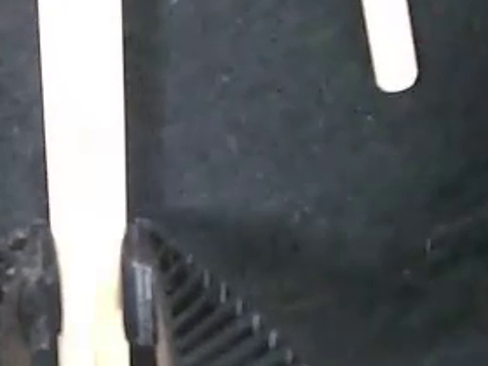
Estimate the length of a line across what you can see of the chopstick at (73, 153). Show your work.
True size ≈ 1.3 cm
Endpoints: (45, 155), (123, 151)
Size in pixels = √((123 - 45)² + (155 - 151)²) = 78 px
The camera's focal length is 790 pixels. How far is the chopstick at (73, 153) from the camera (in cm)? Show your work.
Depth = focal length × true size / size in pixels = 790 × 1.3 / 78 = 13.2 cm
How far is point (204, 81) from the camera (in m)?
0.127
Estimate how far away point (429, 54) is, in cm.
12.7
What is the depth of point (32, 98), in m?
0.126
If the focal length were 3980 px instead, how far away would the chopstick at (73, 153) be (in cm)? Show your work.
Depth = focal length × true size / size in pixels = 3980 × 1.3 / 78 = 66.3 cm
